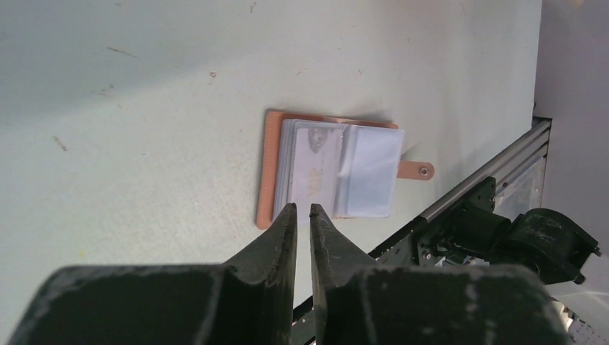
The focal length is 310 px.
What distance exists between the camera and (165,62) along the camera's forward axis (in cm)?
20.5

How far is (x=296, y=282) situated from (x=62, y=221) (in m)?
0.211

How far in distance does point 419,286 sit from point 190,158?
22.2 cm

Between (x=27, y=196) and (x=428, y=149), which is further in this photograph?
(x=428, y=149)

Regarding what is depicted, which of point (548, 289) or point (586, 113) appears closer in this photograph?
point (548, 289)

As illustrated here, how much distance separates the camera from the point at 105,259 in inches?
8.43

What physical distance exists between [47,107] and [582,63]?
71.3cm

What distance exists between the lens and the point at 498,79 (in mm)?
450

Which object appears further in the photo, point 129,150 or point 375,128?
point 375,128

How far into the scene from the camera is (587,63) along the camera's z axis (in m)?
0.507

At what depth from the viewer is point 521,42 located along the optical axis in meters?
0.460

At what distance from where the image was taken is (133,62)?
0.640 feet

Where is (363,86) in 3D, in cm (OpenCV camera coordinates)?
(5.7, -8.7, 30.7)

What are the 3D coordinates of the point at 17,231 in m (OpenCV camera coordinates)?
(-0.173, 0.034, 0.184)

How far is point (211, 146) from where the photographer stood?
9.32 inches

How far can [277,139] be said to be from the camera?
26.4cm

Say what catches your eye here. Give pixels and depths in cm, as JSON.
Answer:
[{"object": "card holder", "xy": [337, 167], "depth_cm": 29.8}]

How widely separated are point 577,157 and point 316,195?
0.588 metres
